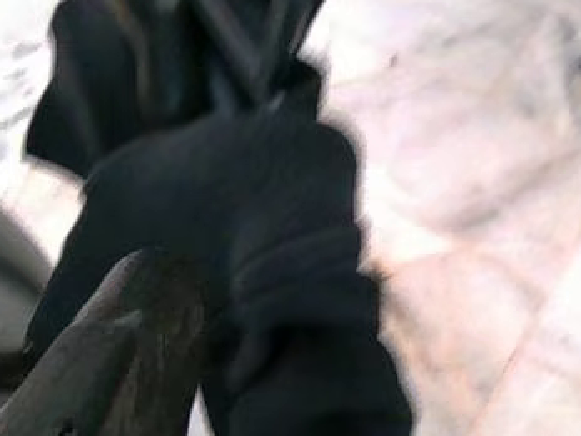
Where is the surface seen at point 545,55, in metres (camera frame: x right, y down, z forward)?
(0.463, -0.295, 1.190)

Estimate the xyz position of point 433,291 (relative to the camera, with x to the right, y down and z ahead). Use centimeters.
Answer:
(20.0, 10.2, 91.9)

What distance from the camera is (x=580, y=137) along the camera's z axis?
1.068 meters

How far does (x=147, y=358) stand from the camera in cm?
7.6

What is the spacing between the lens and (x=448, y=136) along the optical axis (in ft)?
3.551

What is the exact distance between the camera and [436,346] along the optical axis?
87.3 cm

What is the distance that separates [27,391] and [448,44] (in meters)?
1.237

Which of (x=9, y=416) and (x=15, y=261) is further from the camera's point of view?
(x=15, y=261)

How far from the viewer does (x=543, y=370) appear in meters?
0.849

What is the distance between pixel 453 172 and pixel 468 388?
13.82 inches

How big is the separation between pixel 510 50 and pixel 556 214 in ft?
1.221

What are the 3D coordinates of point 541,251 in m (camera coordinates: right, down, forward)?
(0.366, 0.048, 0.946)

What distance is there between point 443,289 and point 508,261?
4.29 inches

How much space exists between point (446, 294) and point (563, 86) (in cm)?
48.3

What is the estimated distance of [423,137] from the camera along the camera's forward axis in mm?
1082

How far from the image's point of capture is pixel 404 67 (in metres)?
1.182

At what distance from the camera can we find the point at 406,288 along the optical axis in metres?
0.924

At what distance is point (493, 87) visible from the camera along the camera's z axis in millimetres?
1144

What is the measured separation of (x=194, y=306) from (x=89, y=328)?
25 millimetres
